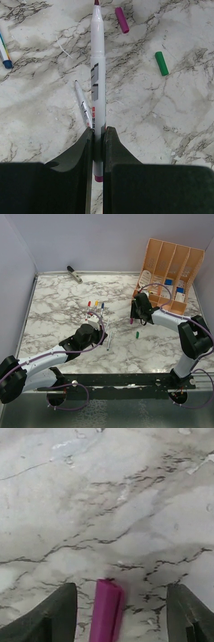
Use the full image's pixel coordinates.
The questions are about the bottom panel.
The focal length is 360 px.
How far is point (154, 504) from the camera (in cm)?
17.9
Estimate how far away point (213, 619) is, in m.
0.10
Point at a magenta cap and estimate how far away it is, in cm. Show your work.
Position in the image: (106, 618)
Edge pixels: (92, 618), (121, 622)
Apparent size = sqrt((121 - 92)^2 + (622 - 618)^2) = 29 px
Real size: about 1.5 cm
Distance = focal length * real size / apparent size = 360 * 1.5 / 29 = 18.6 cm
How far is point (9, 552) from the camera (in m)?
0.19
